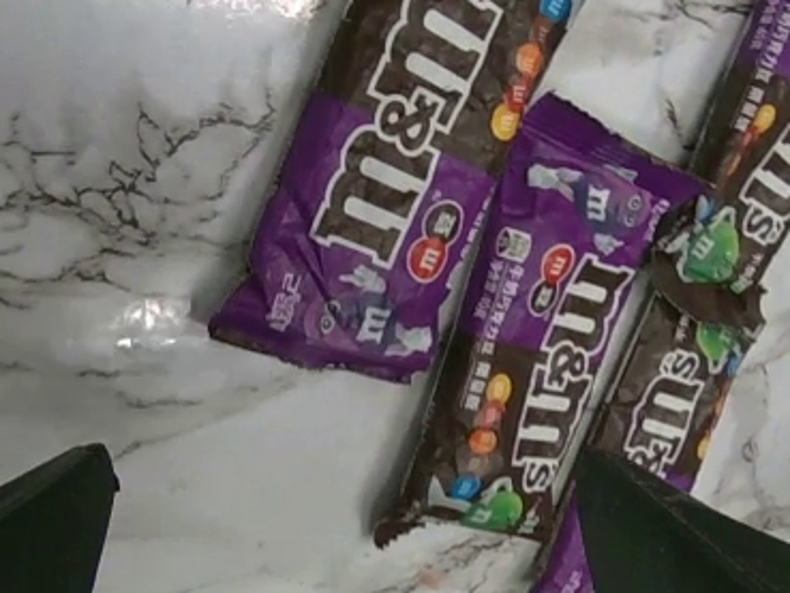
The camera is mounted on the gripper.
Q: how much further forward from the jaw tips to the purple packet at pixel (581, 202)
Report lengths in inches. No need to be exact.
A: 4in
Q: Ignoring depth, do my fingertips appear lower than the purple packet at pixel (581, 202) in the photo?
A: yes
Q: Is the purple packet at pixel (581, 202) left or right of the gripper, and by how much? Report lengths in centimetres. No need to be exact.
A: 6cm to the right
